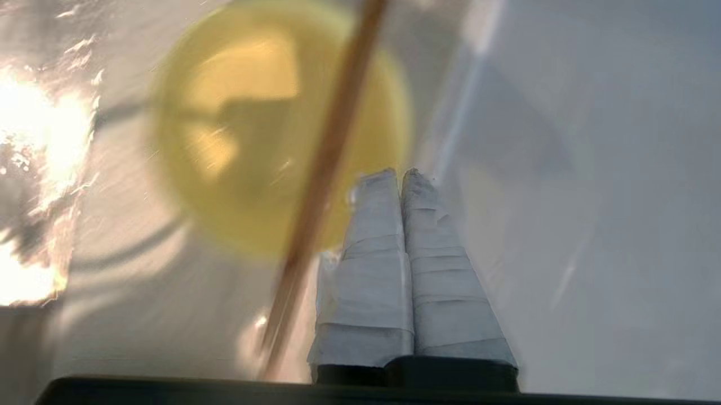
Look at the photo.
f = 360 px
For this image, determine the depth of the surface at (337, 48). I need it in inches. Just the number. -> 8.1
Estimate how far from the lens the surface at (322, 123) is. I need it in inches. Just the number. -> 8.7
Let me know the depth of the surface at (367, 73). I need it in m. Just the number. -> 0.210
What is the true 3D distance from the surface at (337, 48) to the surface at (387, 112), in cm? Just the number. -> 4.6
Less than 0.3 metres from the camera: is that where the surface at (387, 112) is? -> Yes
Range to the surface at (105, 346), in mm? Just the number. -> 220
